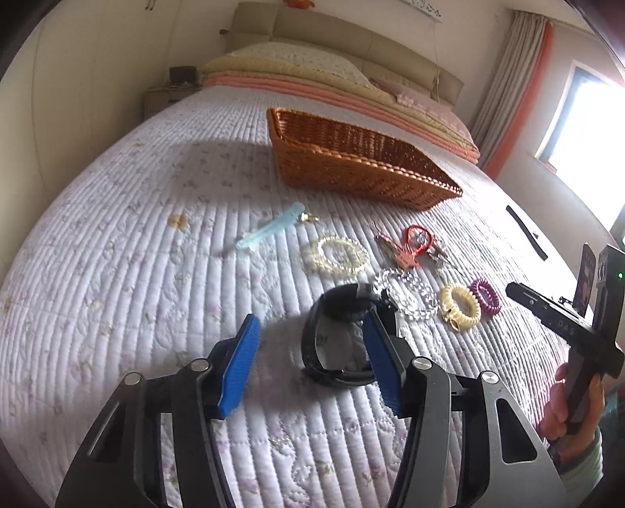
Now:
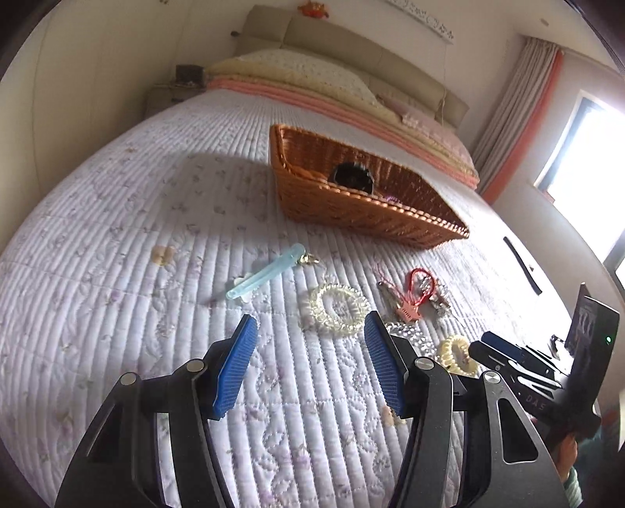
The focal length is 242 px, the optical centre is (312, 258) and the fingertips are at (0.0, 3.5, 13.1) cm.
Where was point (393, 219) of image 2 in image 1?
[385, 180]
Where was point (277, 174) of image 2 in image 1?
[275, 149]
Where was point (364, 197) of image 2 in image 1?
[354, 158]
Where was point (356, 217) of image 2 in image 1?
[352, 181]
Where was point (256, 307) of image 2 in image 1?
[262, 256]
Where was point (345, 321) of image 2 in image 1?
[345, 266]
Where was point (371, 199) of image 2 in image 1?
[361, 160]
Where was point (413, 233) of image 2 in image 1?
[408, 194]
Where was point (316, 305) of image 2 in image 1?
[318, 254]
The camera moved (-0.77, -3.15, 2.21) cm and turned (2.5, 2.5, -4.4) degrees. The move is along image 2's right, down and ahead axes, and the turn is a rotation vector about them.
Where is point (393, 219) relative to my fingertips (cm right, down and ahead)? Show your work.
Match in image 1: (385, 180)
Lens distortion: too large to triangulate
Depth by eye ≈ 25.3 cm
Right of the camera ≈ 8.9 cm
Down from the camera ≈ -4.3 cm
Offset = (right, down, depth) - fingertips = (8.9, -4.3, 25.3) - (0.0, 3.5, 13.1) = (8.9, -7.8, 12.2) cm
Would closing now pinch that exact spot? no
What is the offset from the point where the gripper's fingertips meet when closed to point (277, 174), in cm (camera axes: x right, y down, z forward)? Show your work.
Match in image 1: (275, 149)
Lens distortion: too large to triangulate
Depth by eye ≈ 20.1 cm
Right of the camera ≈ -3.1 cm
Down from the camera ≈ -7.4 cm
Offset = (right, down, depth) - fingertips = (-3.1, -7.4, 20.1) - (0.0, 3.5, 13.1) = (-3.1, -10.9, 7.0) cm
Would closing now pinch that exact spot? no
